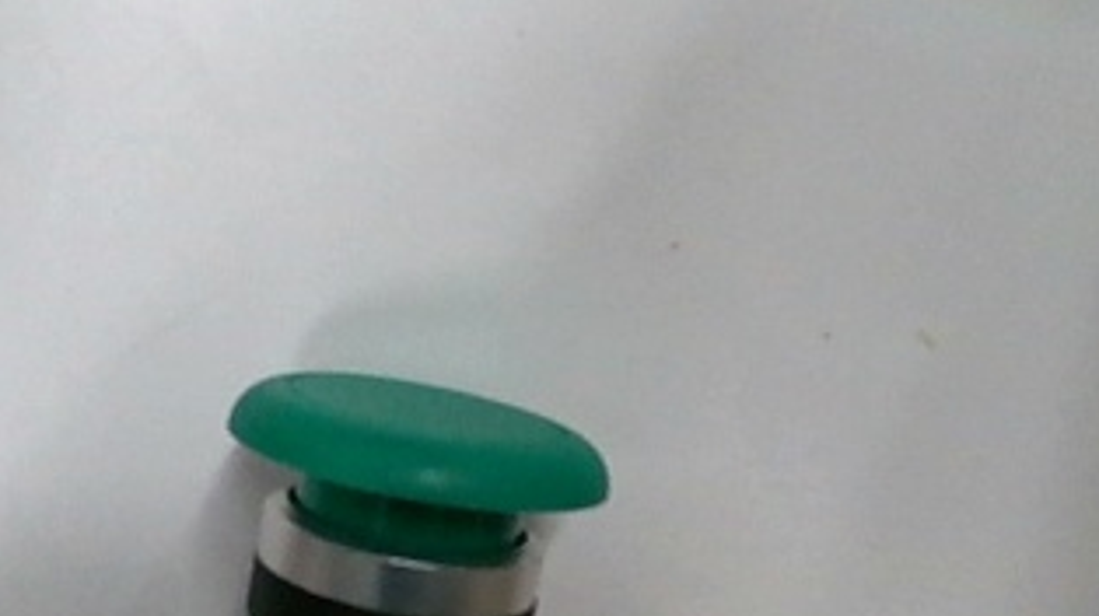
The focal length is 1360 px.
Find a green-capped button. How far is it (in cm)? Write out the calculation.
Position in the image: (425, 470)
Opposite edges: (236, 437), (601, 503)
Size in the image = √((601 − 236)² + (503 − 437)²) = 371 px
Physical size ≈ 3.6 cm
Depth = focal length × physical size / size in the image = 1360 × 3.6 / 371 = 13.2 cm
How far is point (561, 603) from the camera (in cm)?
16.5
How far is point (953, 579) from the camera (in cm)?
17.1
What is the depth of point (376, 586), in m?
0.127
